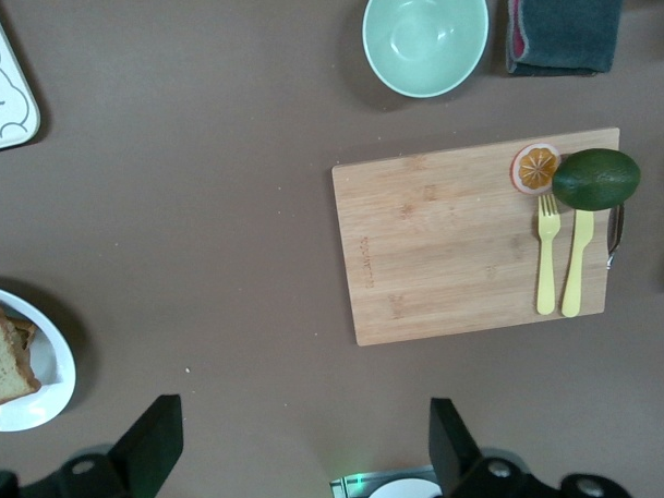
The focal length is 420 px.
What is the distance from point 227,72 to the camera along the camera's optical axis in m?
0.463

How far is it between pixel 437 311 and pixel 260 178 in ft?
0.914

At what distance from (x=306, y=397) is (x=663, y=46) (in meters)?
0.604

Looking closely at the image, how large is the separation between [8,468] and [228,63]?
2.217 ft

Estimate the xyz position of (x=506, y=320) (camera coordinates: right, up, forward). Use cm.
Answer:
(22.9, -9.5, 54.8)

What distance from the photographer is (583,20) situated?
427mm

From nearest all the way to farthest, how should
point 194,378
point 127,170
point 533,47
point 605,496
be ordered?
point 605,496 < point 533,47 < point 127,170 < point 194,378

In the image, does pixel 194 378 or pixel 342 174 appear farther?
pixel 194 378

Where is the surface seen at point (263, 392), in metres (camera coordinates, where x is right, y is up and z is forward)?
(-0.097, -0.204, 0.596)

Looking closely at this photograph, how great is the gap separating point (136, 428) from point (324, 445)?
22.00 inches

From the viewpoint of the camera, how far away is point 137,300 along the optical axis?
55.0cm

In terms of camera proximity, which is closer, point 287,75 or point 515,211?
point 287,75

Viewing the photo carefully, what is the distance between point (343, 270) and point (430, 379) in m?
0.206

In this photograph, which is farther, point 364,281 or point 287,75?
point 364,281

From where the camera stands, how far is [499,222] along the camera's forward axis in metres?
0.504

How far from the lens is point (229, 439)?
621 mm

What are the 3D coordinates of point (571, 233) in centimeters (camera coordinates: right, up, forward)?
(29.3, 1.8, 50.8)

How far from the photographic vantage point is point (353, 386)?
59.3cm

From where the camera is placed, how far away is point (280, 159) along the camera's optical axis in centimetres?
49.3

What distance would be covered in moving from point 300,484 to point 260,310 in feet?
1.007

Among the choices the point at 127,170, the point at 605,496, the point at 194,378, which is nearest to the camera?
the point at 605,496

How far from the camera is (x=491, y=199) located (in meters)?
0.495

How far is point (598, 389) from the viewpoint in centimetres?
59.7
